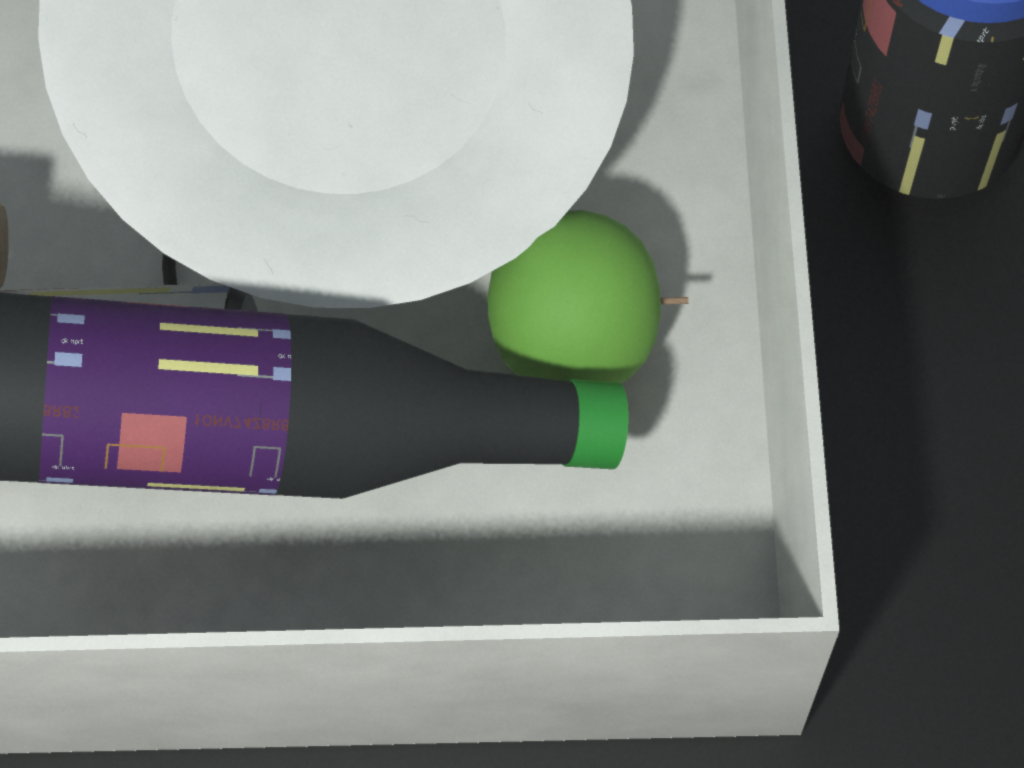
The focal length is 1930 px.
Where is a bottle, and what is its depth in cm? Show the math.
Location: (267, 403)
Endpoints: (305, 496), (316, 316)
Apparent span = sqrt((316 - 305)**2 + (496 - 316)**2) = 180 px
Physical span ~ 5.9 cm
Distance from the camera = focal length * physical span / apparent span = 1930 * 5.9 / 180 = 63.3 cm
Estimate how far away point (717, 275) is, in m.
0.742
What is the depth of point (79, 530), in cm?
71.0
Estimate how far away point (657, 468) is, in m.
0.710
